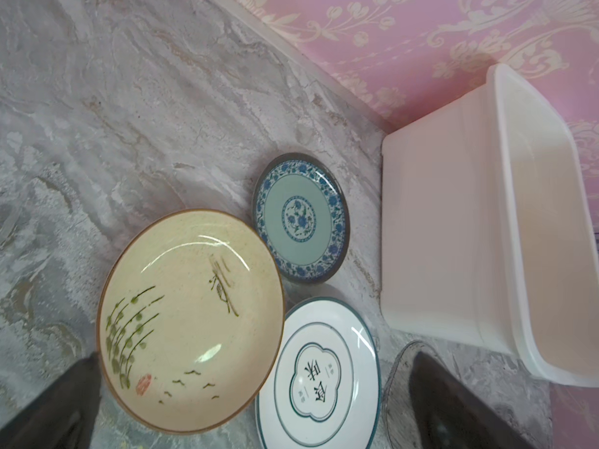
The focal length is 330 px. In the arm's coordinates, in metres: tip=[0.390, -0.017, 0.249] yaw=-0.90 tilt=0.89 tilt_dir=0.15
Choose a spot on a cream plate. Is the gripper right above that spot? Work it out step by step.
Cream plate: at (191, 309)
Going straight down, the gripper lands at: (112, 317)
Gap right in the picture ≈ 0.075 m
Gap up in the picture ≈ 0.003 m
Picture right, in the arm's axes = (cos(yaw), sin(yaw)) = (cos(-0.90), sin(-0.90)) = (0.622, -0.783)
Picture up, in the arm's axes = (-sin(yaw), cos(yaw)) = (0.783, 0.622)
Move = gap right × picture right + gap up × picture up = 0.075 × (0.622, -0.783) + 0.003 × (0.783, 0.622) = (0.049, -0.057) m
Target = tip + move = (0.390, -0.017) + (0.049, -0.057) = (0.439, -0.074) m
Length of the move = √(0.049² + (-0.057)²) = 0.075 m
Lined up (within 0.02 m)? 0.075 ≥ 0.02, so no
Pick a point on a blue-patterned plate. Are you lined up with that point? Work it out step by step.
Blue-patterned plate: at (299, 204)
Going straight down, the gripper lands at: (112, 317)
Gap right in the picture ≈ 0.213 m
Gap up in the picture ≈ 0.116 m
Picture right, in the arm's axes = (cos(yaw), sin(yaw)) = (cos(-0.90), sin(-0.90)) = (0.622, -0.783)
Picture up, in the arm's axes = (-sin(yaw), cos(yaw)) = (0.783, 0.622)
Move = gap right × picture right + gap up × picture up = 0.213 × (0.622, -0.783) + 0.116 × (0.783, 0.622) = (0.223, -0.095) m
Target = tip + move = (0.390, -0.017) + (0.223, -0.095) = (0.613, -0.112) m
Length of the move = √(0.223² + (-0.095)²) = 0.242 m
Lined up (within 0.02 m)? 0.242 ≥ 0.02, so no
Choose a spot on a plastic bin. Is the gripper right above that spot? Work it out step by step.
Plastic bin: at (493, 280)
Going straight down, the gripper lands at: (112, 317)
Gap right in the picture ≈ 0.337 m
Gap up in the picture ≈ 0.027 m
Picture right, in the arm's axes = (cos(yaw), sin(yaw)) = (cos(-0.90), sin(-0.90)) = (0.622, -0.783)
Picture up, in the arm's axes = (-sin(yaw), cos(yaw)) = (0.783, 0.622)
Move = gap right × picture right + gap up × picture up = 0.337 × (0.622, -0.783) + 0.027 × (0.783, 0.622) = (0.231, -0.247) m
Target = tip + move = (0.390, -0.017) + (0.231, -0.247) = (0.621, -0.264) m
Length of the move = √(0.231² + (-0.247)²) = 0.338 m
Lined up (within 0.02 m)? 0.338 ≥ 0.02, so no
